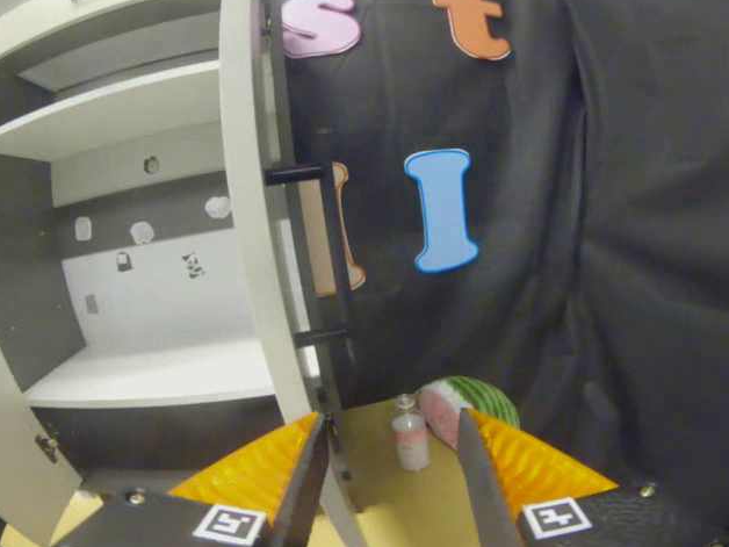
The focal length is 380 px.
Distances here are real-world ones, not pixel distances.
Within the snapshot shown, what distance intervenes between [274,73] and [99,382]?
1.751ft

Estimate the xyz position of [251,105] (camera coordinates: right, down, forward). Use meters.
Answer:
(-0.051, -0.083, 0.142)

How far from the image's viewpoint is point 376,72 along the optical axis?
0.657 meters

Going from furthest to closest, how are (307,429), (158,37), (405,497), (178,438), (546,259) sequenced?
(546,259), (405,497), (178,438), (158,37), (307,429)

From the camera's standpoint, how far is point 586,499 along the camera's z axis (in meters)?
0.063

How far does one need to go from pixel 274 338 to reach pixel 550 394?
970mm

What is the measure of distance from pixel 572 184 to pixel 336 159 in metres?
0.518

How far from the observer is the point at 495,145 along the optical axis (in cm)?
71.0

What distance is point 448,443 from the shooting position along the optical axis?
683 millimetres

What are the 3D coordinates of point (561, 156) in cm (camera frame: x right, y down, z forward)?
(42.8, -29.1, 69.4)

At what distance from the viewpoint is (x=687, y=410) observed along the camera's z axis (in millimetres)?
492

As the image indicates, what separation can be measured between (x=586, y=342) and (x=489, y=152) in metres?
0.566

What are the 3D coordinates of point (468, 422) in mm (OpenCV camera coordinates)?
(40, 68, 133)

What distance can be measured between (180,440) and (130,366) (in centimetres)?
16.0

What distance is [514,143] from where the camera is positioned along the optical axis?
27.73 inches

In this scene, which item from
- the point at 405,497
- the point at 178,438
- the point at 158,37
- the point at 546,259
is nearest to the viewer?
the point at 158,37

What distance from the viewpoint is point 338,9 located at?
1.978 ft

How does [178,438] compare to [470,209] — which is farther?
[470,209]

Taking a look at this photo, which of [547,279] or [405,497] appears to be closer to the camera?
[405,497]

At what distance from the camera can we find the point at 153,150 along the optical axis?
51.7 cm

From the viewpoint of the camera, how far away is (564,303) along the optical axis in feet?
2.662

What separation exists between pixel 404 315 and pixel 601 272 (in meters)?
0.456

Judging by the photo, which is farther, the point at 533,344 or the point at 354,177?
the point at 533,344
